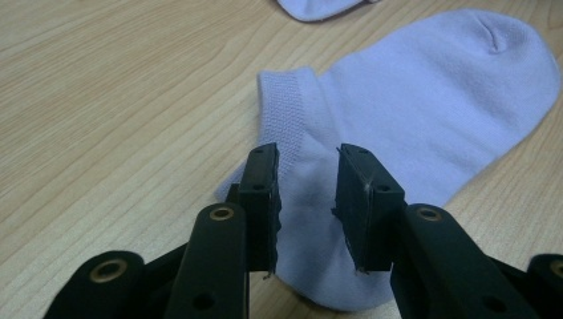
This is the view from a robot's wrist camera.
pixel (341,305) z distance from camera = 3.8 inches
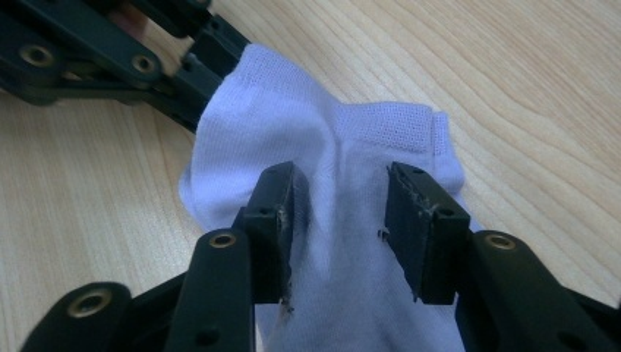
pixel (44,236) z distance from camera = 4.8 inches
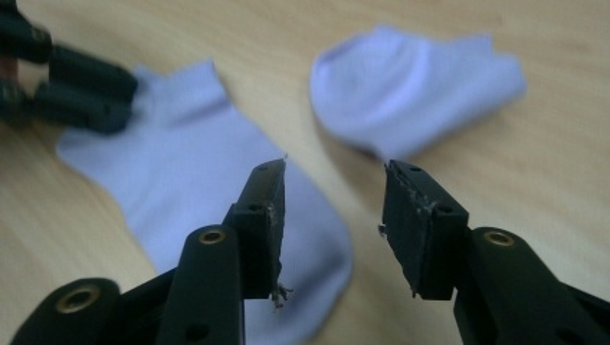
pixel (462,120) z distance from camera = 5.6 inches
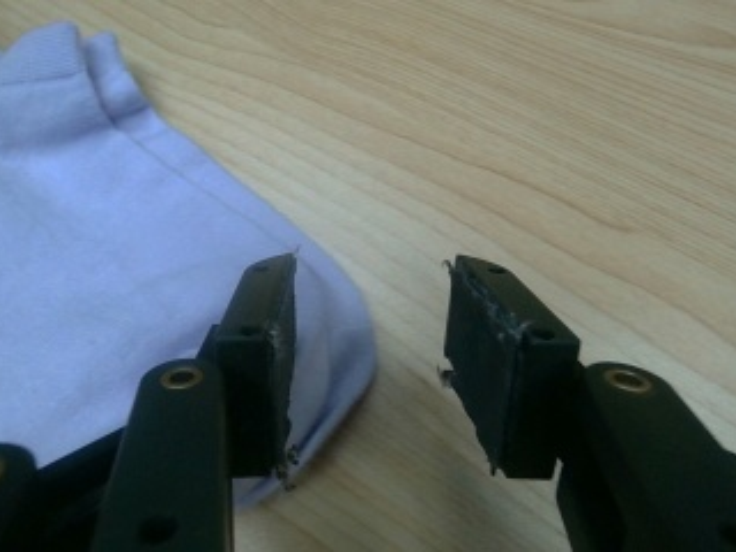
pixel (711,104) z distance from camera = 6.8 inches
